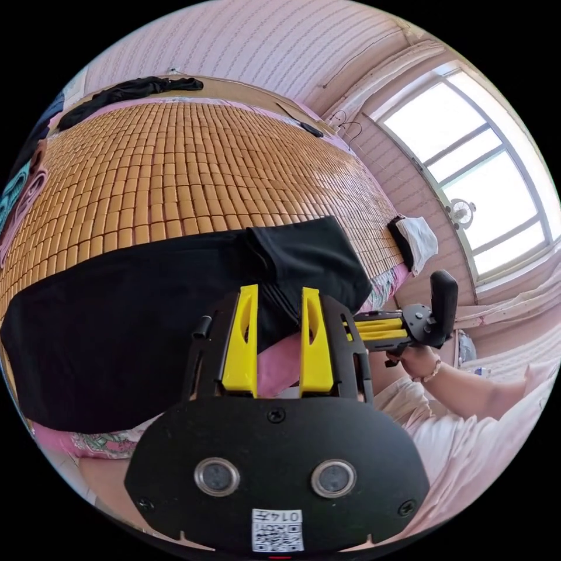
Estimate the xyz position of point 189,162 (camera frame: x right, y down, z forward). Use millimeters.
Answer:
(-196, -261, 256)

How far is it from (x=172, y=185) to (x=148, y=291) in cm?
20.0

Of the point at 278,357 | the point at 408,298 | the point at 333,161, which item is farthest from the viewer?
the point at 408,298

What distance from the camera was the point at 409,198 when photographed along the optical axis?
120.8 centimetres

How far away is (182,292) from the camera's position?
182 mm

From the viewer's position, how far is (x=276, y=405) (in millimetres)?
49

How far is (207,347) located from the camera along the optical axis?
0.073m

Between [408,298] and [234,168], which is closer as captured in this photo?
[234,168]

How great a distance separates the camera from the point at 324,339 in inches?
3.16

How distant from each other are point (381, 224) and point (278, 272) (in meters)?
0.677

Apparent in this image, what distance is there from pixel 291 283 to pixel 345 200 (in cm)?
46.6

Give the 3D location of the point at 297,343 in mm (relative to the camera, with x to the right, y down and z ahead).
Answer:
(24, 94, 257)

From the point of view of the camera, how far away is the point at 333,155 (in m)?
0.699

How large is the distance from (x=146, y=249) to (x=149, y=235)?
27mm

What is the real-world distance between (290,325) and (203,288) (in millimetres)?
138

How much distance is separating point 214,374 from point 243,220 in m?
0.267

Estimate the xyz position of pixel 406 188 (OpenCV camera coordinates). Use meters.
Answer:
(1.245, -0.976, 1.188)

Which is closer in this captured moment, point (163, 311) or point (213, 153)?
point (163, 311)

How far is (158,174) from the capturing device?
0.213 meters

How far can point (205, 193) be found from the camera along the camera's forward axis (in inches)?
9.99

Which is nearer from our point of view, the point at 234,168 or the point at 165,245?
the point at 165,245

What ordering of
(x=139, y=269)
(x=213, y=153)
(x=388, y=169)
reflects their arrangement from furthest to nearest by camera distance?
(x=388, y=169)
(x=213, y=153)
(x=139, y=269)

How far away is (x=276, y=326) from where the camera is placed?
23.9 cm
